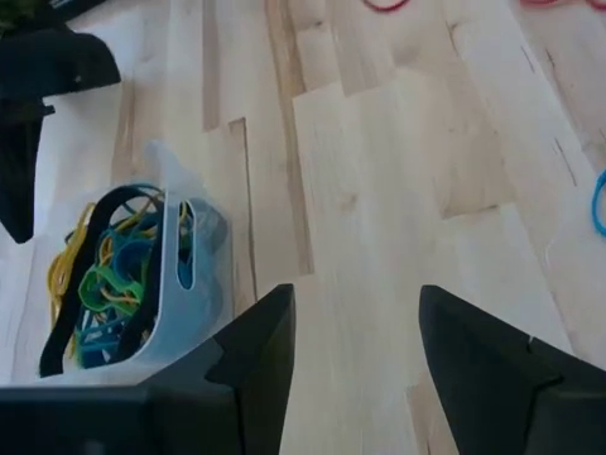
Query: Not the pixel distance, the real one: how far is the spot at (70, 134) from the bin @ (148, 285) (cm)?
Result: My estimate is 28.6 cm.
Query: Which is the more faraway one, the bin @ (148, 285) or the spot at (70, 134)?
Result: The spot at (70, 134), it's more distant.
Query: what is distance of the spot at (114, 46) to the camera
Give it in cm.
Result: The spot at (114, 46) sits about 48.3 cm away.
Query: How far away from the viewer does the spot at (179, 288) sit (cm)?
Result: The depth is 23.0 cm.
